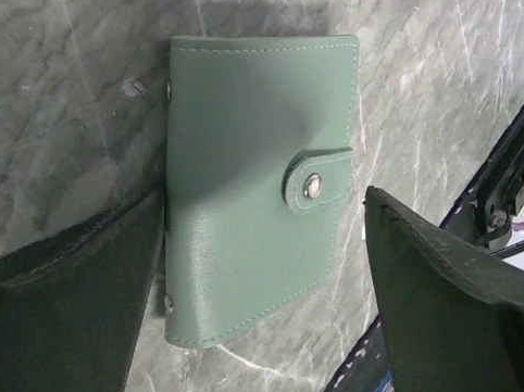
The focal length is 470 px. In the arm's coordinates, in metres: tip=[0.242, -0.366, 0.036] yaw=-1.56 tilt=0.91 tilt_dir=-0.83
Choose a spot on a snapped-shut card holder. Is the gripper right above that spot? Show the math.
Snapped-shut card holder: at (250, 148)
Where the gripper would land: (248, 188)
Offset right in the image ≈ 0.001 m
Offset up in the image ≈ 0.014 m
Image right, in the arm's axes = (cos(yaw), sin(yaw)) = (cos(-1.56), sin(-1.56)) = (0.011, -1.000)
Image up, in the arm's axes = (-sin(yaw), cos(yaw)) = (1.000, 0.011)
Move = offset right × image right + offset up × image up = 0.001 × (0.011, -1.000) + 0.014 × (1.000, 0.011) = (0.014, -0.001) m
Goal = tip + move = (0.242, -0.366) + (0.014, -0.001) = (0.256, -0.367) m
Distance to move = √(0.014² + (-0.001)²) = 0.014 m
Lined up (within 0.02 m)? 0.014 < 0.02, so yes
